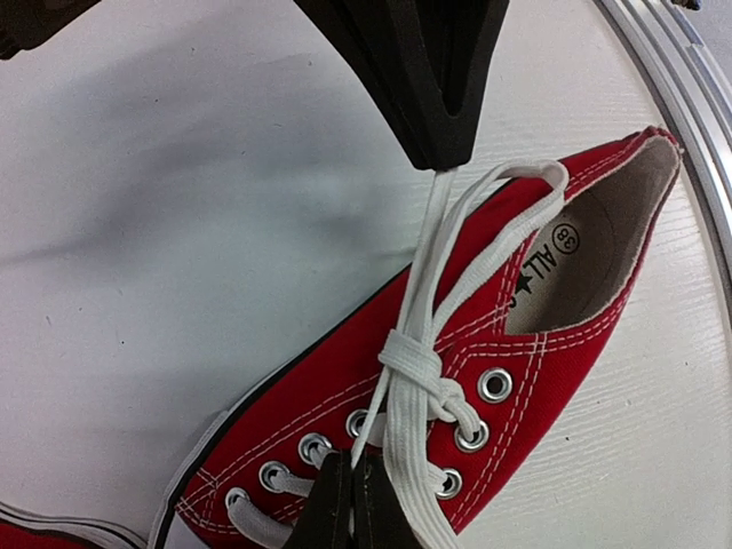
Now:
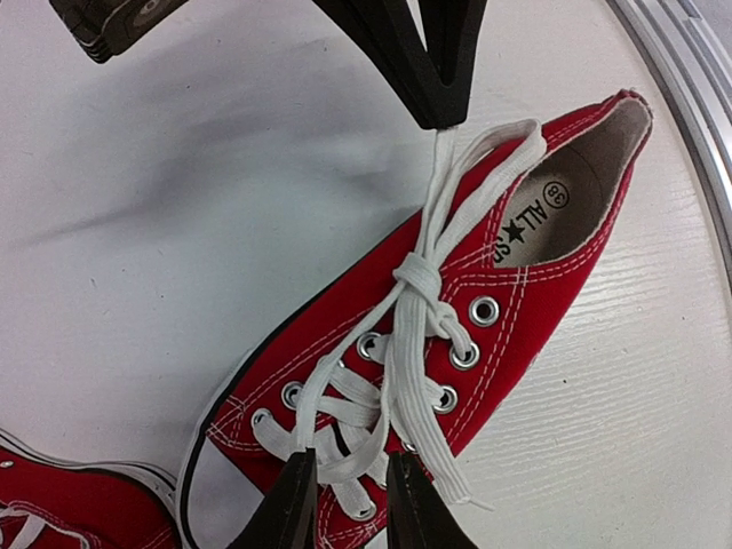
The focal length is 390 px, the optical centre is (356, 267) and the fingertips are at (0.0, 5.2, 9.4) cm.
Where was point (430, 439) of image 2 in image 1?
[432, 529]
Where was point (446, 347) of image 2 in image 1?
[451, 428]
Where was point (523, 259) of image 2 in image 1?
[530, 312]
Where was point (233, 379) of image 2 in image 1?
[204, 449]
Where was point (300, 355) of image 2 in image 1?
[279, 431]
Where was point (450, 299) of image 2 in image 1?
[455, 373]
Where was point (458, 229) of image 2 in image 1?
[464, 291]
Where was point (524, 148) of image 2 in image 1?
[547, 201]
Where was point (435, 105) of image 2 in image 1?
[436, 140]
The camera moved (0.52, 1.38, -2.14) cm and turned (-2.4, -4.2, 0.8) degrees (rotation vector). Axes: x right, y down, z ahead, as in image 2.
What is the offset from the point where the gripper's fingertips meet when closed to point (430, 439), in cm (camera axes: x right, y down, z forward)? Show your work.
In image 1: (432, 529)
Lens distortion: too large to triangulate
Depth ≈ 11.0 cm
Right of the camera ≈ 2.3 cm
Down from the camera ≈ 5.3 cm
Offset = (right, down, depth) − fingertips = (2.3, 5.3, 11.0) − (0.0, 5.2, 9.4) = (2.3, 0.1, 1.6) cm
Between the fingers? maybe
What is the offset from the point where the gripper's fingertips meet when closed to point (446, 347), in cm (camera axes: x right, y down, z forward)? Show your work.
In image 1: (451, 428)
Lens distortion: too large to triangulate
Depth ≈ 11.8 cm
Right of the camera = (x − centre x) × depth ÷ focal length = (446 − 356) × 11.8 ÷ 390 = 2.7 cm
Down from the camera = (y − centre y) × depth ÷ focal length = (347 − 267) × 11.8 ÷ 390 = 2.4 cm
Offset = (right, down, depth) − fingertips = (2.7, 2.4, 11.8) − (0.0, 5.2, 9.4) = (2.7, -2.8, 2.4) cm
Between the fingers? no
